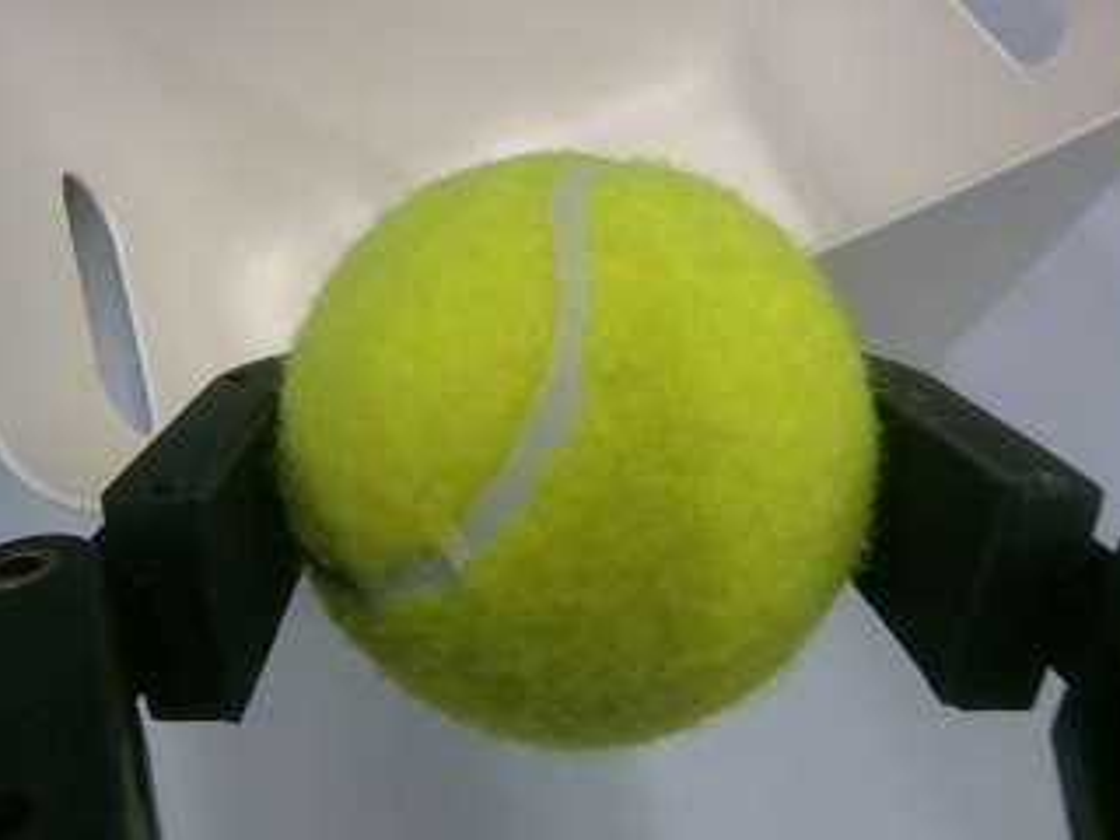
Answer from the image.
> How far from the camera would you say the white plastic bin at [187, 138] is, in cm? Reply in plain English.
In camera coordinates, the white plastic bin at [187, 138] has a depth of 25.8 centimeters.
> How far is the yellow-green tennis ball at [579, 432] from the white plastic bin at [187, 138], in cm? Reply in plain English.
The actual distance between the yellow-green tennis ball at [579, 432] and the white plastic bin at [187, 138] is close to 24.3 centimeters.
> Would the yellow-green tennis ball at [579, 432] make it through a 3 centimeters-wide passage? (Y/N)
N
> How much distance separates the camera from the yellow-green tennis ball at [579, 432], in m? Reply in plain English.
Looking through the camera, the yellow-green tennis ball at [579, 432] is about 0.069 meters away.
